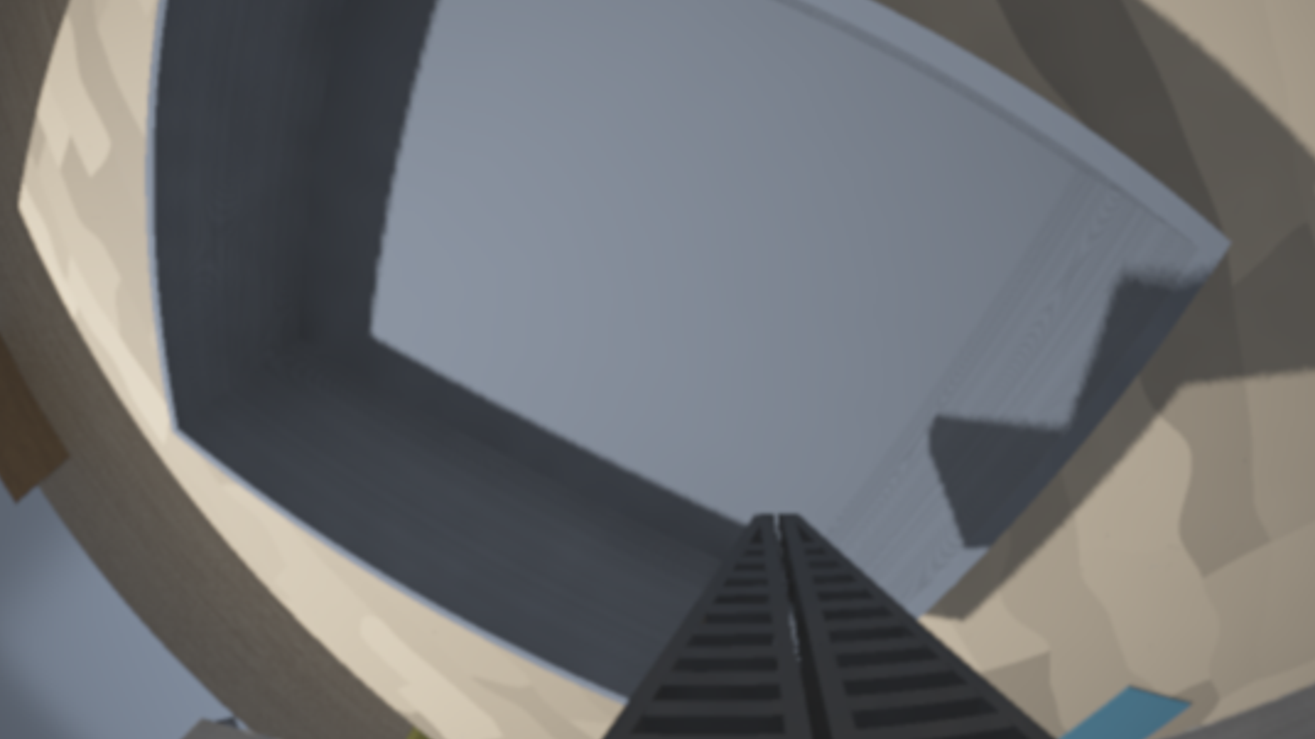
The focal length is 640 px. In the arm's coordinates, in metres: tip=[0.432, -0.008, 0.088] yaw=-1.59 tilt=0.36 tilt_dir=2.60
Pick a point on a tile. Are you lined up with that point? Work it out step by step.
Tile: at (1124, 720)
Going straight down, the gripper lands at: (800, 390)
Gap right in the image ≈ 0.210 m
Gap up in the image ≈ -0.213 m
Image right, in the arm's axes = (cos(yaw), sin(yaw)) = (cos(-1.59), sin(-1.59)) = (-0.019, -1.000)
Image up, in the arm's axes = (-sin(yaw), cos(yaw)) = (1.000, -0.019)
Move = gap right * image right + gap up * image up = 0.210 * (-0.019, -1.000) + (-0.213) * (1.000, -0.019) = (-0.217, -0.206) m
Target = tip + move = (0.432, -0.008) + (-0.217, -0.206) = (0.215, -0.214) m
Distance to move = sqrt((-0.217)^2 + (-0.206)^2) = 0.299 m
Lined up (within 0.02 m)? 0.299 >= 0.02, so no
